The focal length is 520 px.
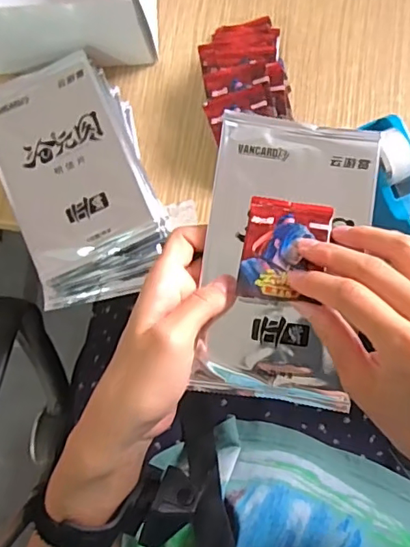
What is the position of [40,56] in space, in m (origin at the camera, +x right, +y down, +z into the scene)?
(-0.138, -0.188, 0.482)

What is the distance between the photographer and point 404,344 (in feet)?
0.79

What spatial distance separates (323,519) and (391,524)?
0.07 metres

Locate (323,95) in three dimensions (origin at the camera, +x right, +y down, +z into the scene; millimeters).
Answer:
(113, -164, 477)

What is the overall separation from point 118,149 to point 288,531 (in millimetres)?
355

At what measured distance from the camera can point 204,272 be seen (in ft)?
1.07

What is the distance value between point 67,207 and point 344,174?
23.2cm

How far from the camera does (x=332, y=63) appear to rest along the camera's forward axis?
483mm

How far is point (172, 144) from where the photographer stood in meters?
0.49

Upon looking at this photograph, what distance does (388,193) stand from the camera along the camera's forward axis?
15.73 inches

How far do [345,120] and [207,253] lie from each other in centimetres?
22.8

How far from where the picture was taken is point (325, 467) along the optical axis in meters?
0.51

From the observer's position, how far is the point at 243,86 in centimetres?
43.8

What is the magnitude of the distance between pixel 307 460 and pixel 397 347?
307 mm

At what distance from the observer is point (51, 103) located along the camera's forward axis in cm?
46.1

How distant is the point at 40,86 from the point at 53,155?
6.4cm

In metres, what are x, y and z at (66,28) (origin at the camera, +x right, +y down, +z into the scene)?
(-0.109, -0.199, 0.448)

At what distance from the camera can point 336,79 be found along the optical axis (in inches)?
18.89
